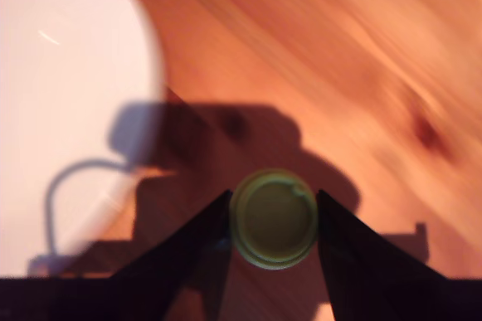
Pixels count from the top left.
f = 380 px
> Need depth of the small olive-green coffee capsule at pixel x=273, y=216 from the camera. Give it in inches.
Estimated at 4.5 in.
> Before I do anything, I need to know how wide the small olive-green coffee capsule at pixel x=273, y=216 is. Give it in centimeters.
Close to 2.7 cm.
